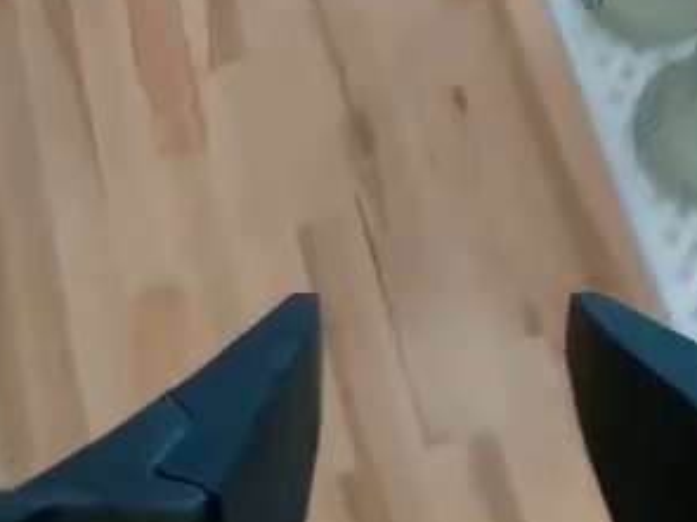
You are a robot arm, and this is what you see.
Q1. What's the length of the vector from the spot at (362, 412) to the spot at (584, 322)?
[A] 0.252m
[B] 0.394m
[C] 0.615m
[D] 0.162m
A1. B

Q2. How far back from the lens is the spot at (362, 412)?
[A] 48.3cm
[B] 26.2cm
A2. A

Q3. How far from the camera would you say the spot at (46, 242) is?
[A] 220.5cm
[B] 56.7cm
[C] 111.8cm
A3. B

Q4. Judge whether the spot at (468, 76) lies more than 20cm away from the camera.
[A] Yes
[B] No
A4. A

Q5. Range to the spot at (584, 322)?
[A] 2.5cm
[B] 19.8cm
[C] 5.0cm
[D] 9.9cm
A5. D

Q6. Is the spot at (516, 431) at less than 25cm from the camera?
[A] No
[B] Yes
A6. A

